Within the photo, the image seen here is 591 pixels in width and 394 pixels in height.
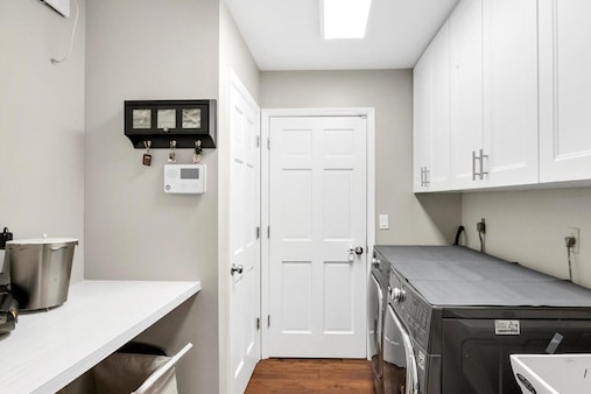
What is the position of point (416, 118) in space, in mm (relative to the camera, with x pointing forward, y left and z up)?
(2553, -969, 626)

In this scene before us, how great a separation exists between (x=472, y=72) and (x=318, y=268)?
1.80m

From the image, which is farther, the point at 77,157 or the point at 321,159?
the point at 321,159

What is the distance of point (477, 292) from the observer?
1.20 m

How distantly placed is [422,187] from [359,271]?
86 centimetres

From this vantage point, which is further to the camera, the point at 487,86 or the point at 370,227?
the point at 370,227

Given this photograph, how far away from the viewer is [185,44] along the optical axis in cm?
175

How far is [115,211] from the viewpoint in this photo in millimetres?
1786

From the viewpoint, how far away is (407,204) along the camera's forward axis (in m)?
2.67

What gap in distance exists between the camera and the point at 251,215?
2.50 metres

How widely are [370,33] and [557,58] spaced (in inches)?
51.1

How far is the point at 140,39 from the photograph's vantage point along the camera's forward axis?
178 cm

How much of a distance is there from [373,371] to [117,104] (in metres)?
2.29

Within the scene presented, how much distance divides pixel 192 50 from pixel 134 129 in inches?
20.0

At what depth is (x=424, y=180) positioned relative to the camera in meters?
2.33

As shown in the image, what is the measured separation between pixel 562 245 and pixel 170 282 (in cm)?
189

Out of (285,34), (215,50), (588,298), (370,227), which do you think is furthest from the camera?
(370,227)

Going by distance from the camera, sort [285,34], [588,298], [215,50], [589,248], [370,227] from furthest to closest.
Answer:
[370,227], [285,34], [215,50], [589,248], [588,298]

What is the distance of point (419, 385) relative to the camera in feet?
3.60

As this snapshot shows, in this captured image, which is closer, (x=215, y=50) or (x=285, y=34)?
(x=215, y=50)

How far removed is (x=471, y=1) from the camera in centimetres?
158

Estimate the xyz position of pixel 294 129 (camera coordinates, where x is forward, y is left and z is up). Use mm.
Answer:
(2754, 2, 563)

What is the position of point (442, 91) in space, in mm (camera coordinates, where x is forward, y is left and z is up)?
(1998, -922, 660)
